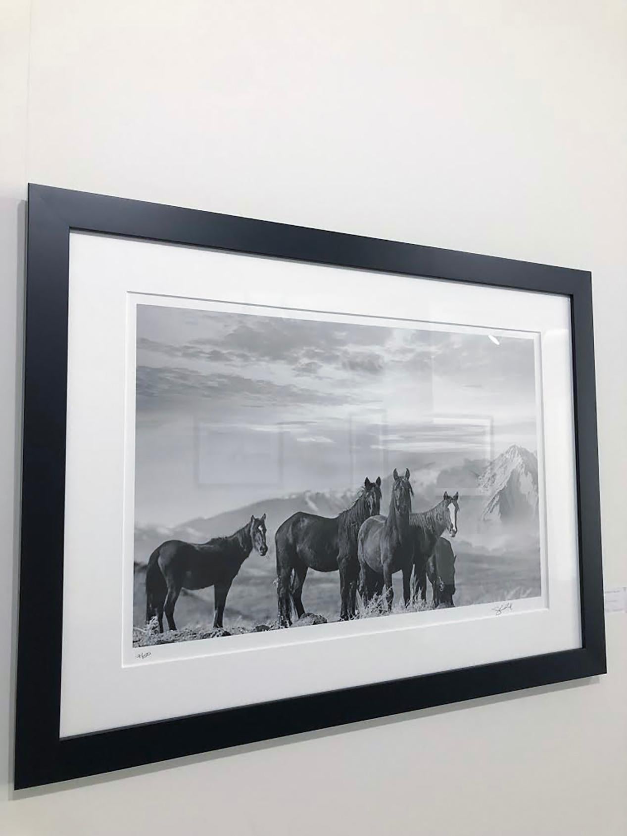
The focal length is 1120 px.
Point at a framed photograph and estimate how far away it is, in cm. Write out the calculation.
Position in the image: (291, 482)
Opposite edges: (24, 520), (596, 441)
Size in pixels = sqrt((596 - 24)**2 + (520 - 441)**2) = 577 px
True size ~ 74.6 cm
Distance from the camera = focal length * true size / size in pixels = 1120 * 74.6 / 577 = 144.8 cm
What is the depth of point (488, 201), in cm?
167.5
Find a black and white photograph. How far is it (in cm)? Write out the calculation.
Position in the image: (327, 468)
Opposite edges: (136, 478), (538, 461)
Size in pixels = sqrt((538 - 136)**2 + (478 - 461)**2) = 402 px
True size ~ 52.9 cm
Distance from the camera = focal length * true size / size in pixels = 1120 * 52.9 / 402 = 147.4 cm
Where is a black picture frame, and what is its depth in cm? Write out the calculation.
Position in the image: (52, 473)
Opposite edges: (23, 598), (591, 323)
Size in pixels = sqrt((591 - 23)**2 + (598 - 323)**2) = 631 px
True size ~ 77.2 cm
Distance from the camera = focal length * true size / size in pixels = 1120 * 77.2 / 631 = 137.0 cm
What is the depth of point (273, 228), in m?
1.46
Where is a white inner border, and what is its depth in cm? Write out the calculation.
Position in the image: (298, 650)
Opposite edges: (69, 508), (570, 466)
Size in pixels = sqrt((570 - 69)**2 + (508 - 466)**2) = 503 px
True size ~ 63.4 cm
Distance from the camera = focal length * true size / size in pixels = 1120 * 63.4 / 503 = 141.2 cm
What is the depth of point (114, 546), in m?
1.35
